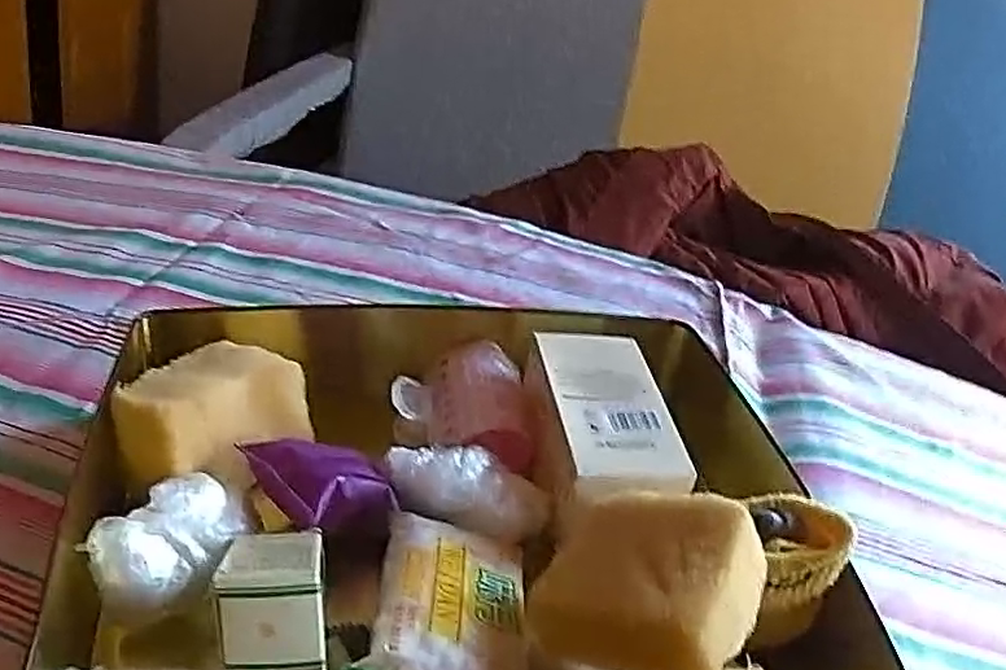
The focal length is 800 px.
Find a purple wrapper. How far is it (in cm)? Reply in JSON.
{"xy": [328, 484], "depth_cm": 29.4}
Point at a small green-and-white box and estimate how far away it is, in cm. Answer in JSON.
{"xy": [270, 607], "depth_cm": 21.9}
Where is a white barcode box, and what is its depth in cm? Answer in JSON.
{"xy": [607, 415], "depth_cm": 31.7}
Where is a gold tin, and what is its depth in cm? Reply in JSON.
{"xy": [393, 318], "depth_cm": 37.6}
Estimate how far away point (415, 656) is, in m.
0.225
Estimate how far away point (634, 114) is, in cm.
94.1
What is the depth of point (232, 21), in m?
1.298
